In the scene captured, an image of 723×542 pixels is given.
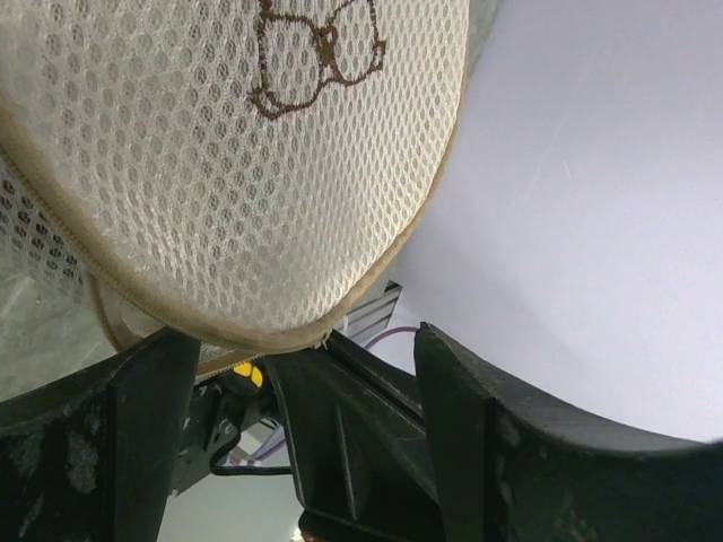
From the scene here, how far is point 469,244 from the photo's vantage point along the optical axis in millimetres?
675

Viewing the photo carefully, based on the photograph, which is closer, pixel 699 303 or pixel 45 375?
pixel 45 375

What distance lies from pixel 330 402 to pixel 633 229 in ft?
1.756

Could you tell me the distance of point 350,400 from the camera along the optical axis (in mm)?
161

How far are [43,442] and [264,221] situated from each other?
0.073 metres

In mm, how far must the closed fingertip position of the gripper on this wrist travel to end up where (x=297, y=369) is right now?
24

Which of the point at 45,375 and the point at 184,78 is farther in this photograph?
the point at 45,375

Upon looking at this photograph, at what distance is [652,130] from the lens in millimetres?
561

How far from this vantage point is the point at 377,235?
173mm

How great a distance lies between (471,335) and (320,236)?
58.0 centimetres

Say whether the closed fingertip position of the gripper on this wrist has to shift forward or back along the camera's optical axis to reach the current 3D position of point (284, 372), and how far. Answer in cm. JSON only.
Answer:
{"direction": "forward", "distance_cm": 2.2}

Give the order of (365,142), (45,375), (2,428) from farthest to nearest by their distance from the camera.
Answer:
(45,375), (365,142), (2,428)

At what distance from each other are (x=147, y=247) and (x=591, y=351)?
2.067 ft

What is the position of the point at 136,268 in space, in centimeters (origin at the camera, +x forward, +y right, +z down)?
(9.5, -4.5, -0.1)

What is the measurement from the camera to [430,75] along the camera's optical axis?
17.0 cm

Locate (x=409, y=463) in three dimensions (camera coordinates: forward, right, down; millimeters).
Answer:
(157, 15, 62)

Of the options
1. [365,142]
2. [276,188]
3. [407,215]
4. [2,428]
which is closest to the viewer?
[2,428]

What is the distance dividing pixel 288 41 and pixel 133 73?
0.131 feet

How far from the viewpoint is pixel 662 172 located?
56.3cm

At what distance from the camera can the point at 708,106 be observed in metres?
0.537

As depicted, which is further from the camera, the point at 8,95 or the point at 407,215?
the point at 407,215

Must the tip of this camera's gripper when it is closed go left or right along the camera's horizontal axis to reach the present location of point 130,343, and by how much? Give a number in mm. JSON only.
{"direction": "left", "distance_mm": 42}

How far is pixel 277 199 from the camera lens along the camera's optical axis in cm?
12.7

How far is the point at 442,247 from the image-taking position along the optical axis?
27.25 inches

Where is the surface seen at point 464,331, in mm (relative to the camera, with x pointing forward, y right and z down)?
(697, 143, 85)

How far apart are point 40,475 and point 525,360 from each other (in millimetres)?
661

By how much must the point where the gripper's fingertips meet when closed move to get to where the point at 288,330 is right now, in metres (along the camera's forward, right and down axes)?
(-0.006, -0.004, -0.001)
